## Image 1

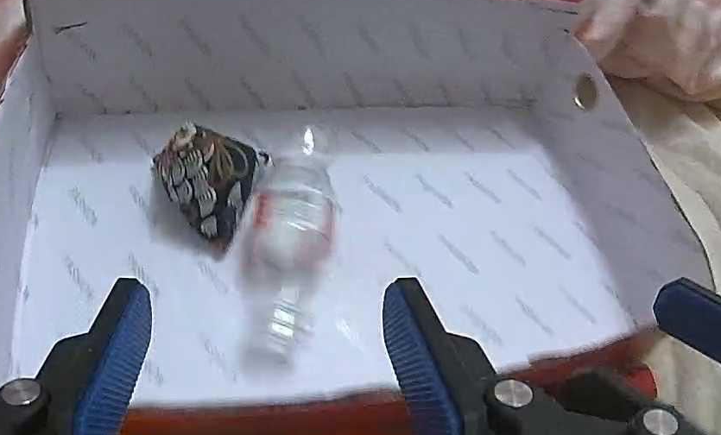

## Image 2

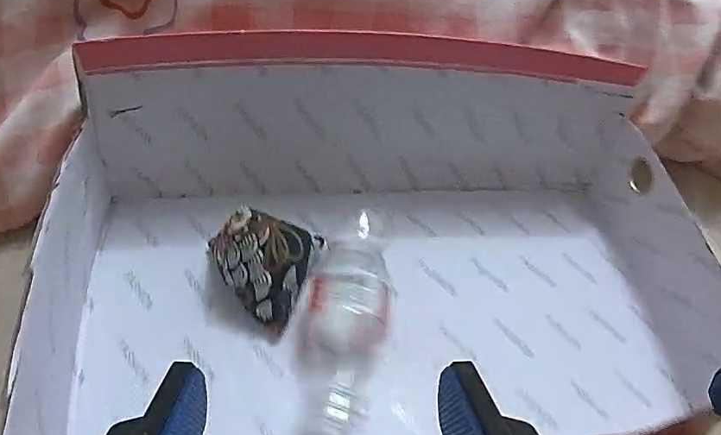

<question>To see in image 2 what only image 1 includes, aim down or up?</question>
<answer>down</answer>
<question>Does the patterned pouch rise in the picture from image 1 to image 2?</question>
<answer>no</answer>
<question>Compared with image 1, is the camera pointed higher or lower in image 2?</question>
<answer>higher</answer>
